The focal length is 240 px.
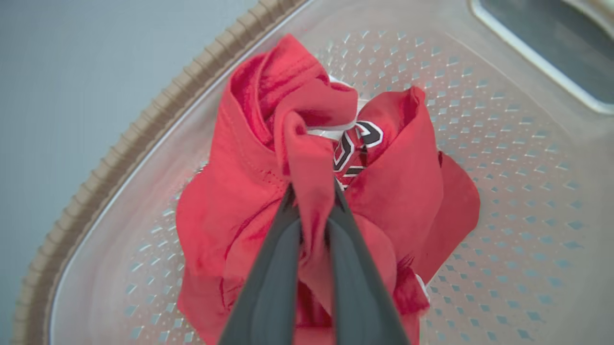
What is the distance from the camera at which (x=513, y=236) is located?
0.175 meters

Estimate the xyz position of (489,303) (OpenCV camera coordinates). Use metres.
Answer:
(0.132, 0.101, 0.163)

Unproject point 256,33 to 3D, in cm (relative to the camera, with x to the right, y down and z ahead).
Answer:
(-2.3, -6.1, 10.7)

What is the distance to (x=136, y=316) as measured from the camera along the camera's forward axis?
0.434 feet

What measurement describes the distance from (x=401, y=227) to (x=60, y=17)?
1.482 feet

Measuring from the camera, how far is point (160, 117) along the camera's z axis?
0.100 m

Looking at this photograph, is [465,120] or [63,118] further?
[63,118]

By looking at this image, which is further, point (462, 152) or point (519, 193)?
point (462, 152)

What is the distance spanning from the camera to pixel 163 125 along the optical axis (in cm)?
10.3

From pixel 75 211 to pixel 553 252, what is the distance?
0.266 meters

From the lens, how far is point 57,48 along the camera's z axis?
0.266m

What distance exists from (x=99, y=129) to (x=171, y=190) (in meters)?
0.203

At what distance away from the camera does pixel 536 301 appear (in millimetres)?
137

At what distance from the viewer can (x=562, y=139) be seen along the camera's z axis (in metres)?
0.136

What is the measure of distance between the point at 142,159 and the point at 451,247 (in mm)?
249

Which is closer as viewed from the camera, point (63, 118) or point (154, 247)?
point (154, 247)

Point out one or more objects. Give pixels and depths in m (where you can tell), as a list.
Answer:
- perforated basket floor [518,191]: 0.177 m
- red clothing [407,182]

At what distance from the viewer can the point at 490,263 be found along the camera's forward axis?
18.1cm
